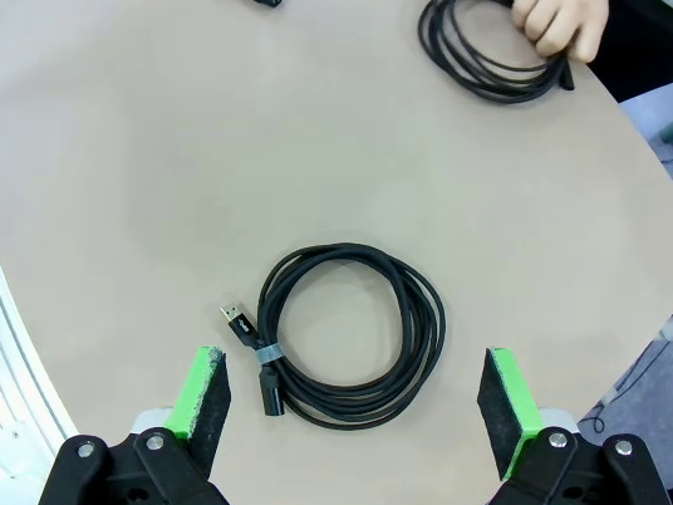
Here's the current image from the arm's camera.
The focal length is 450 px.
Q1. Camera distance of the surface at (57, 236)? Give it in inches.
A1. Roughly 13.6 inches from the viewpoint.

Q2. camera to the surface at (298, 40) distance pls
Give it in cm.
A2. It's 39.2 centimeters away.

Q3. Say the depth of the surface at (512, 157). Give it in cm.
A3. I'd say 37.6 centimeters.

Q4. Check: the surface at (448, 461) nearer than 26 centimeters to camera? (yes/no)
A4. No.

